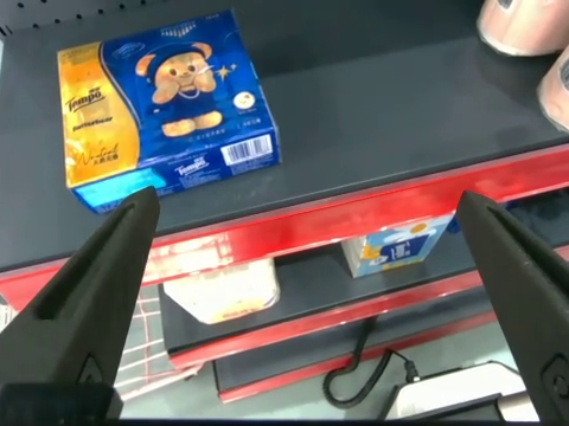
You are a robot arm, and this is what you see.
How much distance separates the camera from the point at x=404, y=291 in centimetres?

70.7 centimetres

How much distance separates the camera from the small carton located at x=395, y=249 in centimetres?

62.6 centimetres

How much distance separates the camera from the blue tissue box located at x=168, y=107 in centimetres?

29.8 centimetres

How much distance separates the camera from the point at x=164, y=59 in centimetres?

31.9 centimetres

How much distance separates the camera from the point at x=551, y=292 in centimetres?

8.4 centimetres

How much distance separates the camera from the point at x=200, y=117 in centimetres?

29.2 centimetres

